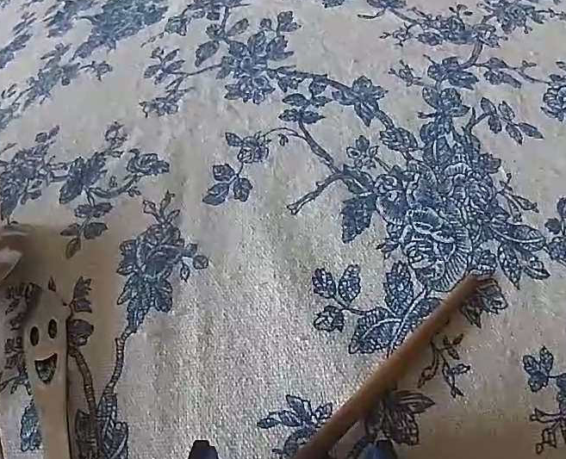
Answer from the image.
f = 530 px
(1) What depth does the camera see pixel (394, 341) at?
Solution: Maybe 139 mm.
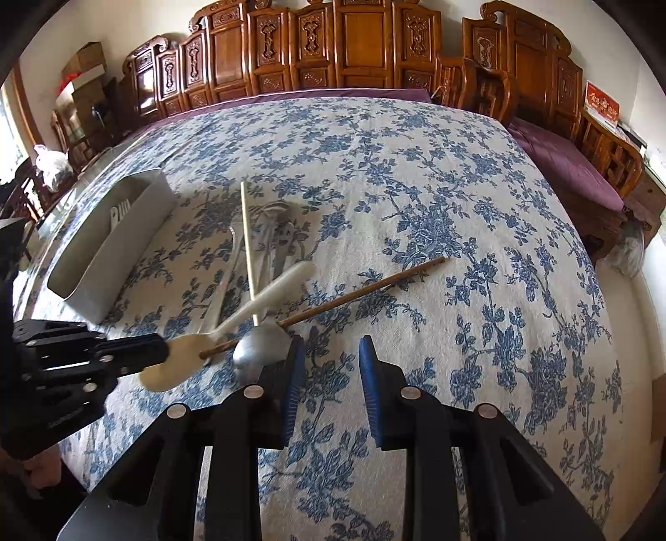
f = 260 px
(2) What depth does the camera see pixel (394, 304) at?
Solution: Maybe 187 mm.
